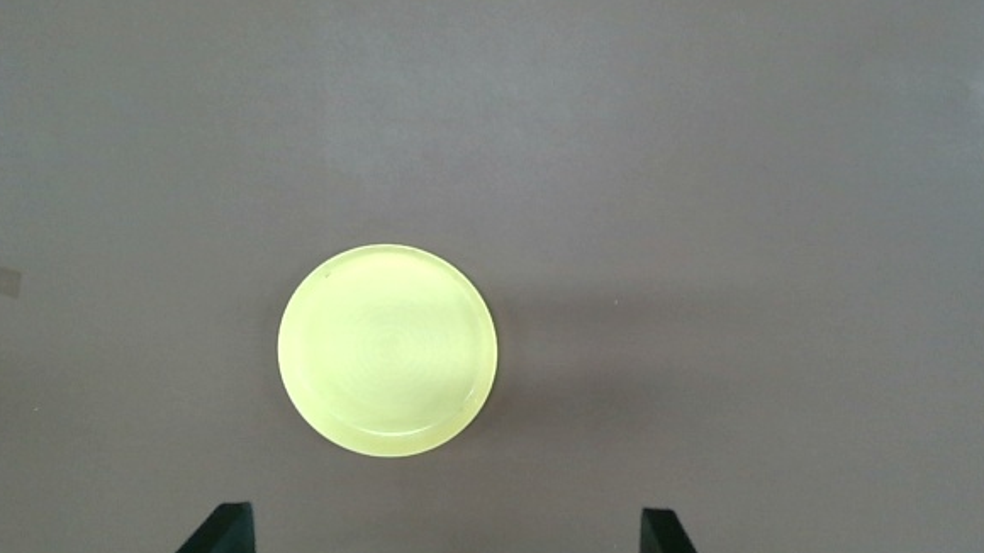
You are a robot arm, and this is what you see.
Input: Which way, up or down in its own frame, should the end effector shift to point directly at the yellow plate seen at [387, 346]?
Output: down
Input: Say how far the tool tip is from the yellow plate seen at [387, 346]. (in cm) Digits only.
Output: 41.8
